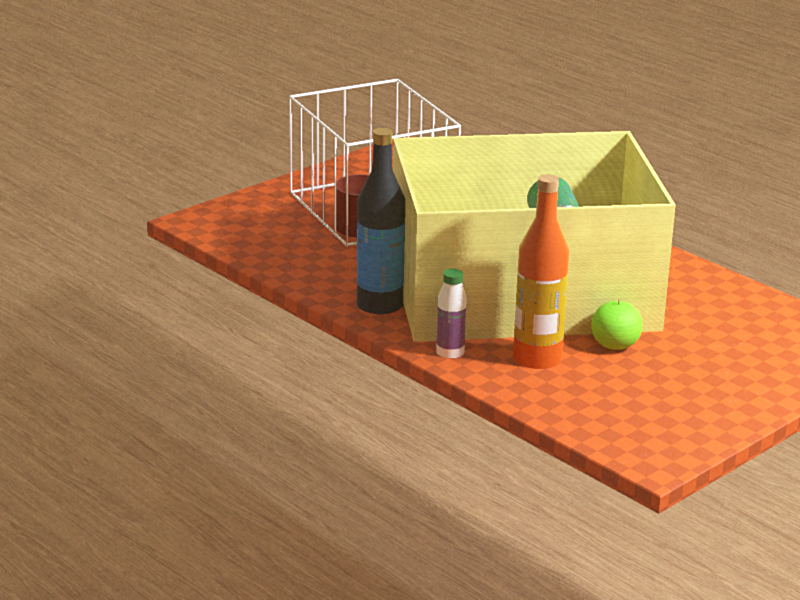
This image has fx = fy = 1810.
How much jaw opening does the bottle at (x=541, y=284) require?
a. 7 centimeters b. 14 centimeters

a

Let me know the depth of the bottle at (x=541, y=284).
a. 467 centimeters b. 808 centimeters c. 270 centimeters

c

